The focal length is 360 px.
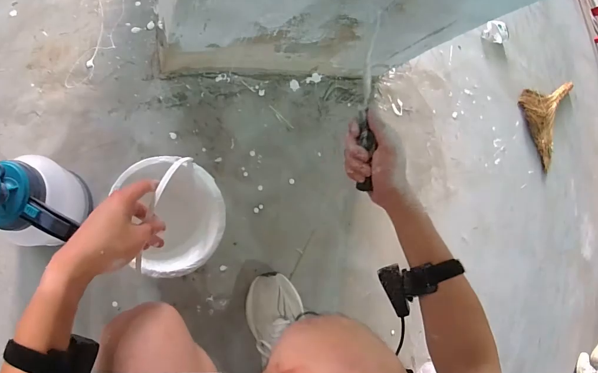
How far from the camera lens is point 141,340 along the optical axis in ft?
1.07

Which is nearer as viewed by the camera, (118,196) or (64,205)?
(118,196)

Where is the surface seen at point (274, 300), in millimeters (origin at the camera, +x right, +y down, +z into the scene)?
(-44, 208, 639)

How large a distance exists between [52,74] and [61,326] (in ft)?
1.80

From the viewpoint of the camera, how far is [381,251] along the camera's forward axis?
2.579 feet

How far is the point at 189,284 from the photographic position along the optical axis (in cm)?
64.0

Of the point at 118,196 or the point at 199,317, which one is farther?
the point at 199,317

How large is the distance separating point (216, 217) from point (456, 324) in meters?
0.37

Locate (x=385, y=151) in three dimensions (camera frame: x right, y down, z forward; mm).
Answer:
(106, -46, 438)

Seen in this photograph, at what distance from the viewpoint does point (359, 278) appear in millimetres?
761

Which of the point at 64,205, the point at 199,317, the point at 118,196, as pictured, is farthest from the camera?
the point at 199,317

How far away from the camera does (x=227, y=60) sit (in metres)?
0.66

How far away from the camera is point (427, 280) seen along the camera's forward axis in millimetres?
408

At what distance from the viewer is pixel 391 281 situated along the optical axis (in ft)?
1.51

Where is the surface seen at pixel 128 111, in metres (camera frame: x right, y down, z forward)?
(-0.313, -0.154, 0.623)

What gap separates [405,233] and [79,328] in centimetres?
56.6

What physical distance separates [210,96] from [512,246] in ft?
3.35

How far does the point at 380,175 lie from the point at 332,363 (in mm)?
285

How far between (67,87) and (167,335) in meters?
0.53

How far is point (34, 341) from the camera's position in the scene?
8.84 inches

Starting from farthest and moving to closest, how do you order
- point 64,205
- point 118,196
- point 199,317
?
point 199,317
point 64,205
point 118,196

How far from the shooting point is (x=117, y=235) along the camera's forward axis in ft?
1.04
